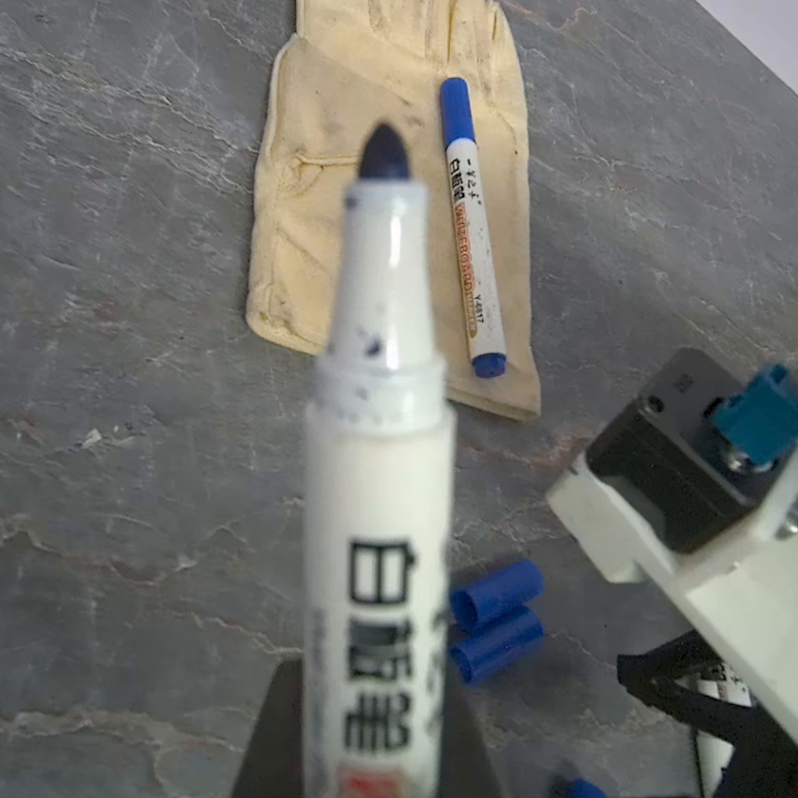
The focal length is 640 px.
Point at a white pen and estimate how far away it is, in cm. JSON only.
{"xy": [377, 417], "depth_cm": 5.0}
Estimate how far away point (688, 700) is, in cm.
22.5
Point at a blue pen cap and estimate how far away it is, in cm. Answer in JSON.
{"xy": [510, 586], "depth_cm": 22.7}
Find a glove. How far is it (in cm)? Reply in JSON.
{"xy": [402, 25], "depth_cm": 31.4}
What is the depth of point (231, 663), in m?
0.186
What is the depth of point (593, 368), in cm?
30.9
